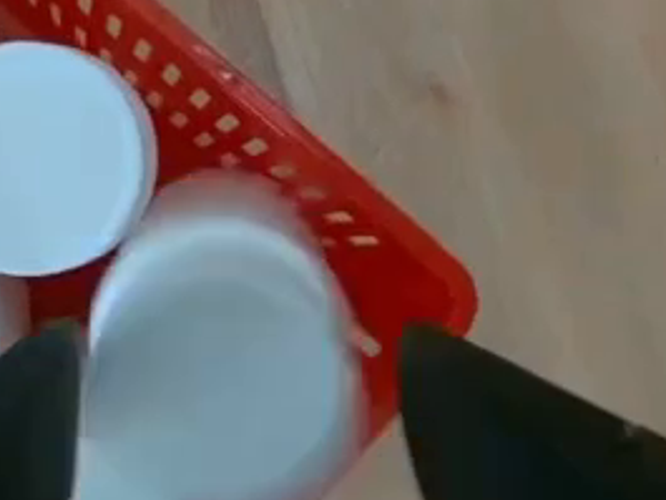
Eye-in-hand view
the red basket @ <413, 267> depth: 15 cm
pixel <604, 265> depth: 22 cm
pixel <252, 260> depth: 12 cm
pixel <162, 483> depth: 12 cm
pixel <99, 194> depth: 12 cm
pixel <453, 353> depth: 10 cm
